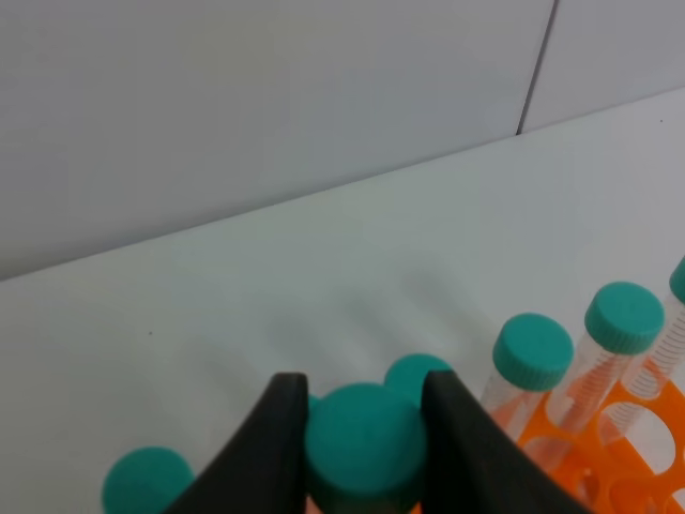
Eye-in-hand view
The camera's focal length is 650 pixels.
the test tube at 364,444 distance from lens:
10.2 centimeters
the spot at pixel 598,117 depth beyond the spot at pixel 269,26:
17.5 centimeters
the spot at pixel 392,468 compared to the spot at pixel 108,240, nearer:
the spot at pixel 392,468
